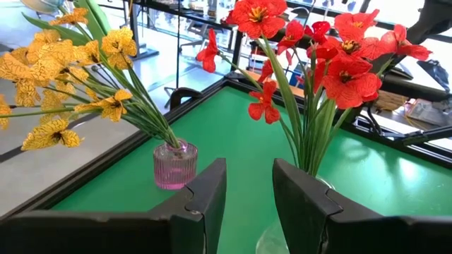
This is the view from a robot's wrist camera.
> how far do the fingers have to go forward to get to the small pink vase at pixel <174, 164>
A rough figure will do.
20 cm.
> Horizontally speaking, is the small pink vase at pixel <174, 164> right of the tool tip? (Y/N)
N.
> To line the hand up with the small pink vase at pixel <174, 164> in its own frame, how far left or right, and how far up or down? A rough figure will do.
Left 9 cm; down 11 cm.
